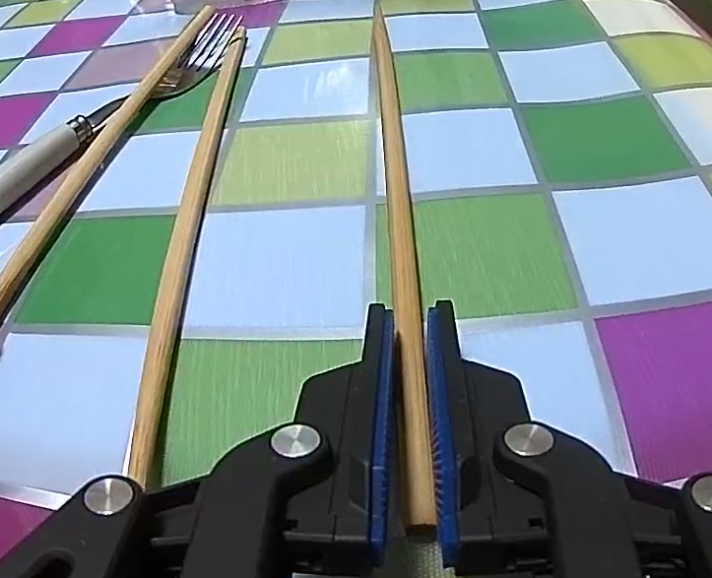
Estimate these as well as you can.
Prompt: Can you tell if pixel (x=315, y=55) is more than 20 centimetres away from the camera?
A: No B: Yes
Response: B: Yes

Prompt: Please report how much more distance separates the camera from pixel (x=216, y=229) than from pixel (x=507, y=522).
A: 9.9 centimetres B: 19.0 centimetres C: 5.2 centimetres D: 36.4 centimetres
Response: A: 9.9 centimetres

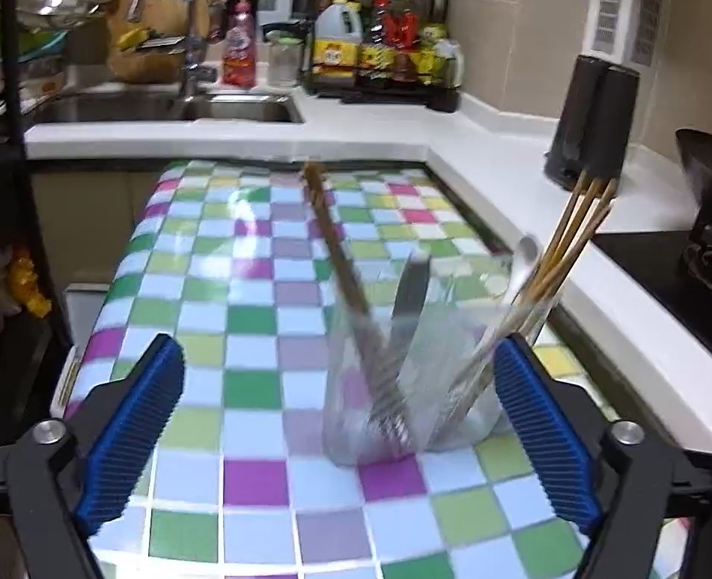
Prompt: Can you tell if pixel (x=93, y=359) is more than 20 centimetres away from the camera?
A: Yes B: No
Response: A: Yes

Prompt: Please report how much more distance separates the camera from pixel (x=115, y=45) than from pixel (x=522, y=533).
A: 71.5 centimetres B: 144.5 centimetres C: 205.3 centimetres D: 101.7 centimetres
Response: A: 71.5 centimetres

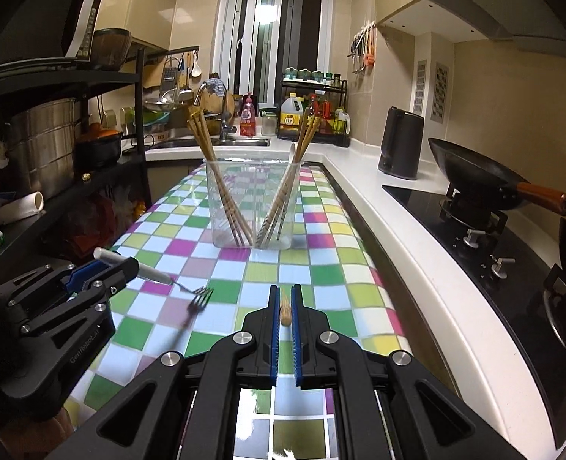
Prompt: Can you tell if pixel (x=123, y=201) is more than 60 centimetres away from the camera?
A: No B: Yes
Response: B: Yes

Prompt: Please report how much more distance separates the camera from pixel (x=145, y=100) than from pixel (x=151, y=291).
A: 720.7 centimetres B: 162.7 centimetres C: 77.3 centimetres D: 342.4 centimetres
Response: C: 77.3 centimetres

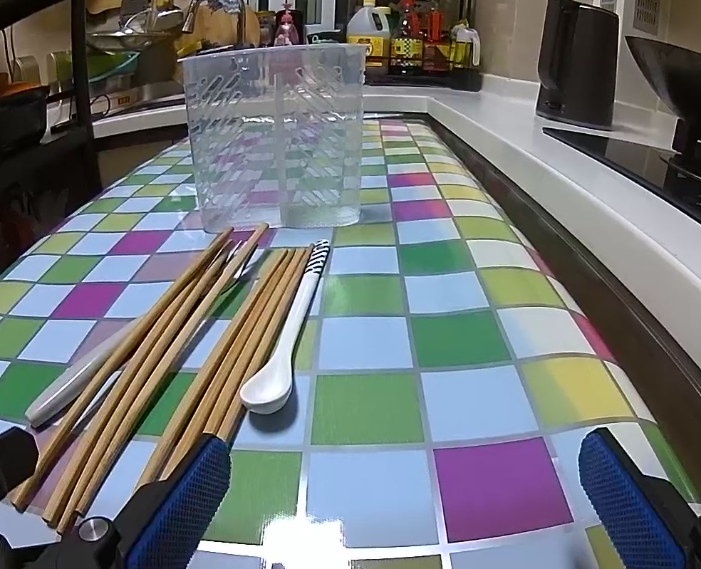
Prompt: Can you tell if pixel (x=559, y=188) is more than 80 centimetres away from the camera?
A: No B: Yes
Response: A: No

